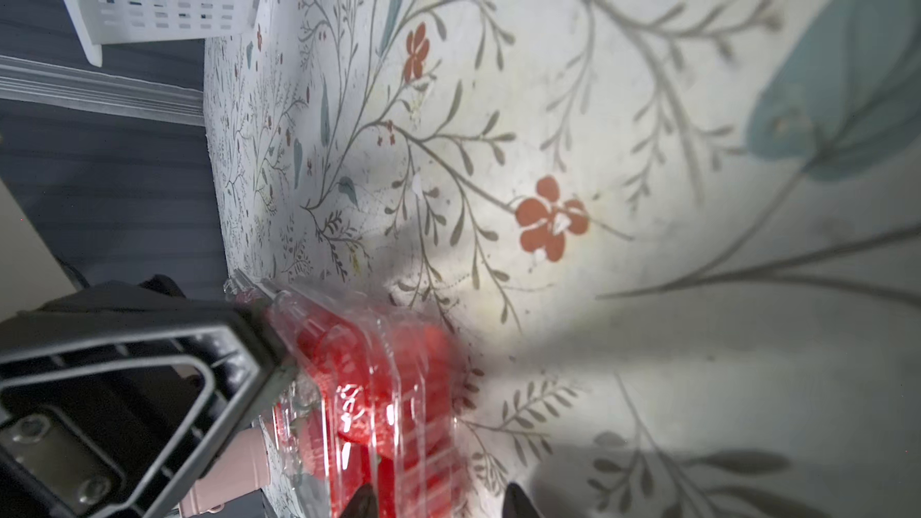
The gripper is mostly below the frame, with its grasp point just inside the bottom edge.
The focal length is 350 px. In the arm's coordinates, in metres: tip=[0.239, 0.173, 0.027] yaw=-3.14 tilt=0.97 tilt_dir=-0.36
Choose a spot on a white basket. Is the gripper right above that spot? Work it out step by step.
White basket: at (125, 27)
Where the gripper would land: (499, 473)
Offset right in the image ≈ -0.275 m
Offset up in the image ≈ 0.199 m
Image right, in the arm's axes = (cos(yaw), sin(yaw)) = (cos(-3.14), sin(-3.14)) = (-1.000, -0.002)
Image up, in the arm's axes = (-sin(yaw), cos(yaw)) = (0.002, -1.000)
Move = offset right × image right + offset up × image up = -0.275 × (-1.000, -0.002) + 0.199 × (0.002, -1.000) = (0.275, -0.198) m
Target = tip + move = (0.239, 0.173) + (0.275, -0.198) = (0.514, -0.025) m
Distance to move = √(0.275² + (-0.198)²) = 0.339 m
Lined up (within 0.02 m)? 0.339 ≥ 0.02, so no
